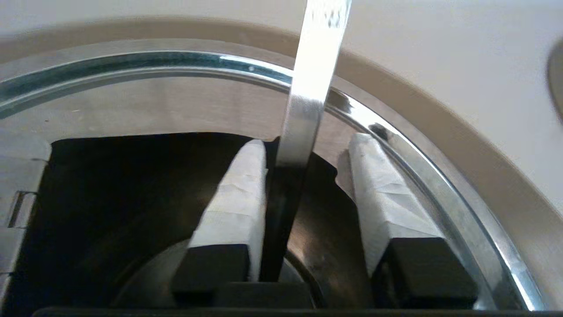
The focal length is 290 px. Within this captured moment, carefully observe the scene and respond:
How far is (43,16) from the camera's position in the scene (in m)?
0.171

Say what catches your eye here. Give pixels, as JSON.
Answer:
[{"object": "thin ladle handle", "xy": [304, 114]}]

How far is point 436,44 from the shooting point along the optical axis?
8.16 inches
